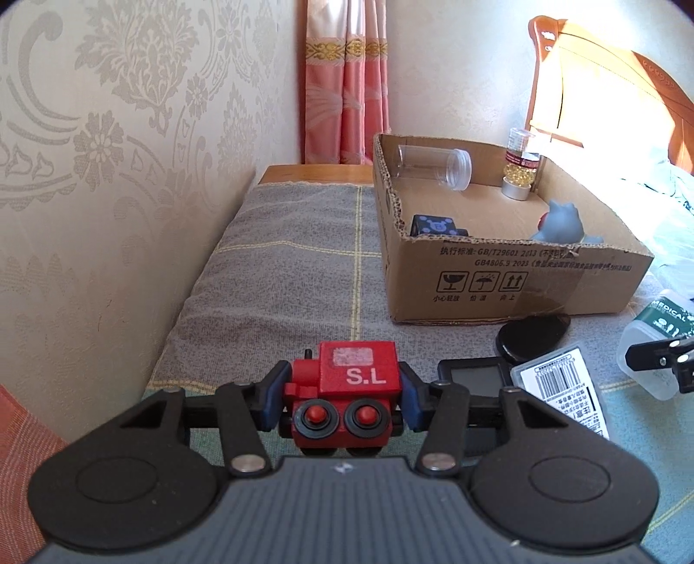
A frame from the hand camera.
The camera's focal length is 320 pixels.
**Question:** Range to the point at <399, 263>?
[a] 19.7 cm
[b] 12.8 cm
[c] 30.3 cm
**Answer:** [a]

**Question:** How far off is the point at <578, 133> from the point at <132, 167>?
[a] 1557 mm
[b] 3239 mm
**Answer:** [a]

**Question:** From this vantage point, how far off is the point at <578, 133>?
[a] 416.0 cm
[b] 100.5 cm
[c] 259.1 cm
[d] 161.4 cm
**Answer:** [b]

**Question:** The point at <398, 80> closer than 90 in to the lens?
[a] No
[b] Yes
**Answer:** [b]

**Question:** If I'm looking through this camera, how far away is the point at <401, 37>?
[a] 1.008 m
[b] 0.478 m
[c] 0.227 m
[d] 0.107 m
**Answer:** [a]

